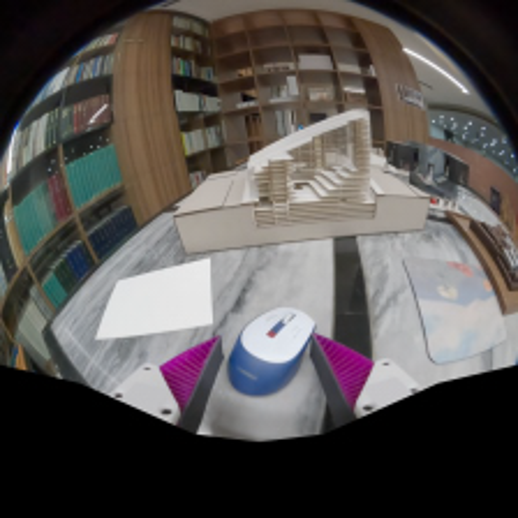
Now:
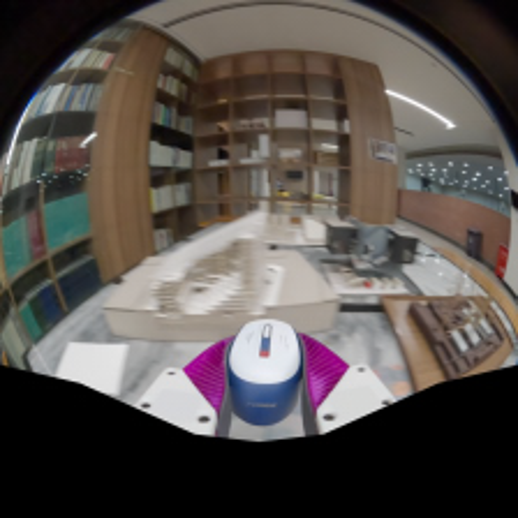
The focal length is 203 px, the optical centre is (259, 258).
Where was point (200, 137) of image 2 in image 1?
[222, 83]
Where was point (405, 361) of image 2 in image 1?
[482, 264]
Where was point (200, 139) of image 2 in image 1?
[223, 85]
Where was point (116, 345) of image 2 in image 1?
[195, 262]
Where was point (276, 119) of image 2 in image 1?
[300, 62]
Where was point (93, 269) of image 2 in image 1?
[128, 217]
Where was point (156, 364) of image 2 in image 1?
[261, 270]
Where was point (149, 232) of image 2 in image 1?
[184, 174]
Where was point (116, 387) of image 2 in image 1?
[208, 314]
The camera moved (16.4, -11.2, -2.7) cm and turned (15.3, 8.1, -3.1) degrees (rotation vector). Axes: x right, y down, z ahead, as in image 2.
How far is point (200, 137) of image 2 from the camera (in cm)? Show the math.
In image 1: (222, 83)
Lens distortion: too large to triangulate
Depth: about 252.7 cm
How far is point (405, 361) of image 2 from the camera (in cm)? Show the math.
In image 1: (482, 264)
Lens distortion: too large to triangulate
Depth: about 29.8 cm
